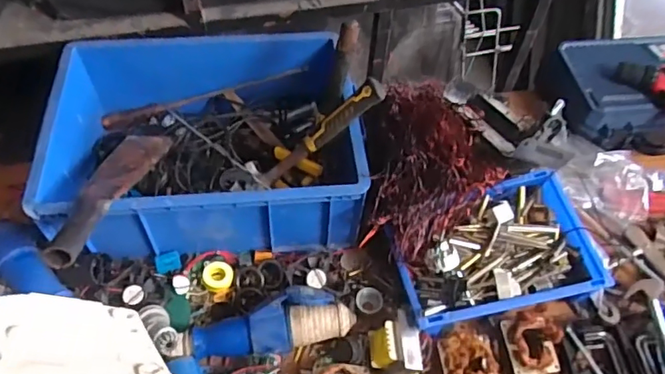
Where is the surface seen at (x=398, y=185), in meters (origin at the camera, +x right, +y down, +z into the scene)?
(0.102, -0.003, 0.818)

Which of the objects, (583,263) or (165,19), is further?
(165,19)

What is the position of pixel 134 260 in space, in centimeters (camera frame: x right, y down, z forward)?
(-31.4, 11.7, 84.0)

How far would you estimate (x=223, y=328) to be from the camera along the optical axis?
0.769 meters

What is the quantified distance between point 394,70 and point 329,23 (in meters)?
0.484

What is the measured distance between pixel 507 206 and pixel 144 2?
0.730m

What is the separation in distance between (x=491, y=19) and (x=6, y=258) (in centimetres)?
135.1

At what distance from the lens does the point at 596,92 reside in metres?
1.032

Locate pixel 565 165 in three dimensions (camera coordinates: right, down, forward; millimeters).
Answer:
(446, -42, 1012)

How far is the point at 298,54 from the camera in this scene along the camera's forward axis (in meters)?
1.002

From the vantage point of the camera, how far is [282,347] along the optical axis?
29.74 inches

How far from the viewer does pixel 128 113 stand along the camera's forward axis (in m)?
1.043

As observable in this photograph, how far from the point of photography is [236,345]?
2.485 feet

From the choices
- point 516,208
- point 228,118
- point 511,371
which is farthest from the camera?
point 228,118

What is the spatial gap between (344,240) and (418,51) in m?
0.803

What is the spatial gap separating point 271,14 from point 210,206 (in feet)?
1.449

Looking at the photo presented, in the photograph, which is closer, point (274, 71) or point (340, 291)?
point (340, 291)

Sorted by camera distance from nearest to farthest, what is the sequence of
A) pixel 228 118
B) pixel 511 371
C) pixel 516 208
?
pixel 511 371
pixel 516 208
pixel 228 118

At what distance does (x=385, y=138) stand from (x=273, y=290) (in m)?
0.300

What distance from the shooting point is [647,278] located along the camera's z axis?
2.927ft

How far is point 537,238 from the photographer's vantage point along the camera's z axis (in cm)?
86.1

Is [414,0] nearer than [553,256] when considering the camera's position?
No

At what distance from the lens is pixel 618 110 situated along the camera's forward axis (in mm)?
1008
